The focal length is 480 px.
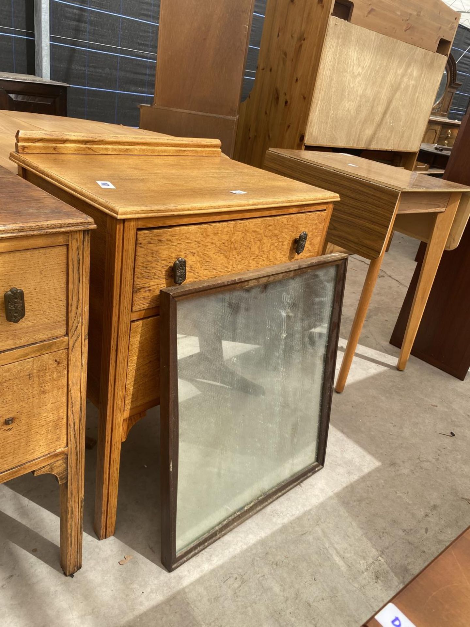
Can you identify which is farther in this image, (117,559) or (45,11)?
(45,11)

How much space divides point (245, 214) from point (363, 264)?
2.92 m

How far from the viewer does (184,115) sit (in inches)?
99.7

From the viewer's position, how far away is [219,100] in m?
2.35

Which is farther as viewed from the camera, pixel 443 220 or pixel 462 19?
pixel 462 19

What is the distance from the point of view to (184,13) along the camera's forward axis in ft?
7.89

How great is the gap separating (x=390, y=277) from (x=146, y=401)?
300 cm

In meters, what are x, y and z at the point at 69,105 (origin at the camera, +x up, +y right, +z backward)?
(2.28, -1.83, -5.28)

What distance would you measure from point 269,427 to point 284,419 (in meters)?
0.07

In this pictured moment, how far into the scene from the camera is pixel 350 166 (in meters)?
2.00

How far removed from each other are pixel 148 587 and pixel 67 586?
196mm

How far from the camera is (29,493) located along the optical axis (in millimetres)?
1434

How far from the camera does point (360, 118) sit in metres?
2.75

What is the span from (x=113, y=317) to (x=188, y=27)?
198 cm

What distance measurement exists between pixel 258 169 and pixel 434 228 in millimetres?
909

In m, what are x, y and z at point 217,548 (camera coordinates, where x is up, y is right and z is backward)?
(-0.65, -0.05, -1.34)

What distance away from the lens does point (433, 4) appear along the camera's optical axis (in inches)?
113

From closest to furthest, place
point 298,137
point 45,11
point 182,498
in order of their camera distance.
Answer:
1. point 182,498
2. point 298,137
3. point 45,11

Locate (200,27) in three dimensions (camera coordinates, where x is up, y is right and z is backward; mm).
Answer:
(1392, -166, -2338)

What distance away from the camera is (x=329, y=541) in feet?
4.64

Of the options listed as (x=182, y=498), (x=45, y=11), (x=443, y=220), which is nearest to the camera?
(x=182, y=498)

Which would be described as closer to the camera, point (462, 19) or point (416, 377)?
point (416, 377)

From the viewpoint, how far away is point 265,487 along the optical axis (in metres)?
1.49
